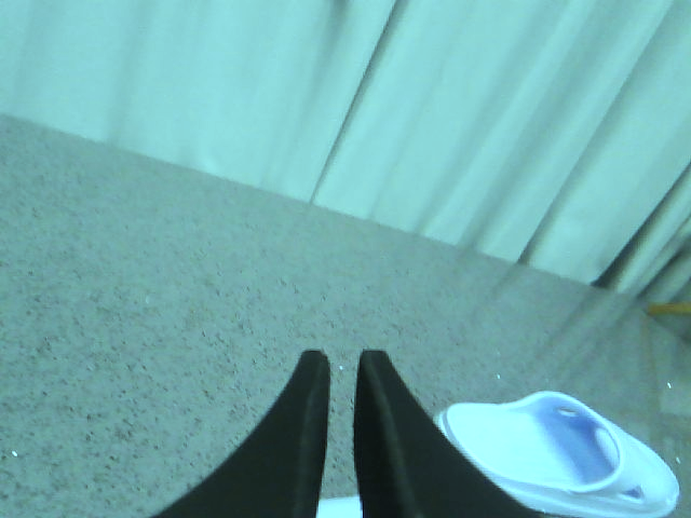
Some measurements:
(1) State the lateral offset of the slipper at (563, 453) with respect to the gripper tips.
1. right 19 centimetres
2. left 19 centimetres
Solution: 1
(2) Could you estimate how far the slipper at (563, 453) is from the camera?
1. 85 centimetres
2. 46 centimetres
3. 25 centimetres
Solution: 2
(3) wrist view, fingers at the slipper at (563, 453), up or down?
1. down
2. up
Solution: 1
